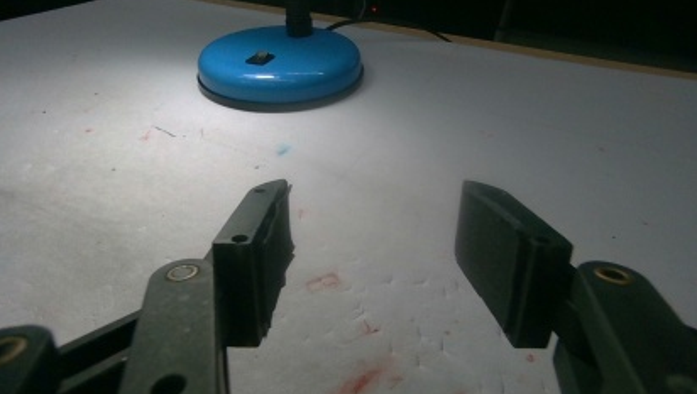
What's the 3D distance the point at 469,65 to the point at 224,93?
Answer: Roughly 9.1 inches in a straight line.
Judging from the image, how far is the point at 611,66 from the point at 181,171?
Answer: roughly 15.9 inches
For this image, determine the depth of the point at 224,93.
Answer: Its depth is about 11.0 inches.
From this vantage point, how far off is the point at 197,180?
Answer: It's 8.3 inches away.
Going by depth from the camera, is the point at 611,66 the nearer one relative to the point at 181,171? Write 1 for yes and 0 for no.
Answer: 0
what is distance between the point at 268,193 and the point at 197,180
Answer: Straight line: 5.4 inches.
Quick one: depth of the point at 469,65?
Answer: Its depth is about 14.1 inches.
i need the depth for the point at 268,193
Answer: About 3.6 inches from the camera.
